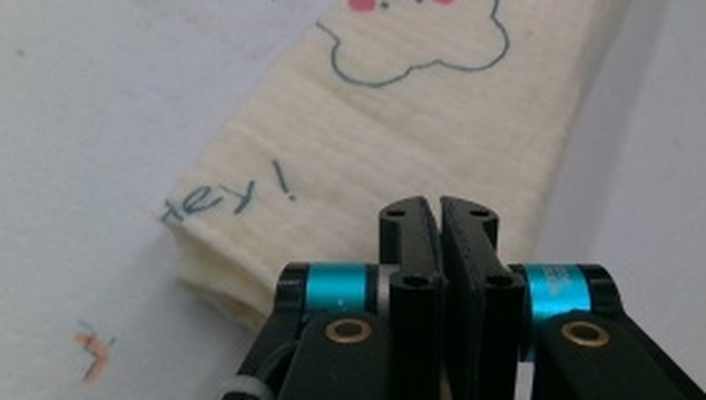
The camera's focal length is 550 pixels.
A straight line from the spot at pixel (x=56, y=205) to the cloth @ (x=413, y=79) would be 9.3 cm long.
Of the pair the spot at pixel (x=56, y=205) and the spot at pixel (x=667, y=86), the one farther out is the spot at pixel (x=667, y=86).
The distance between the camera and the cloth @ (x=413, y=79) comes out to 14.2 cm.
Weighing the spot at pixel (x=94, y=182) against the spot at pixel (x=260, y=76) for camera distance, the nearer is the spot at pixel (x=94, y=182).
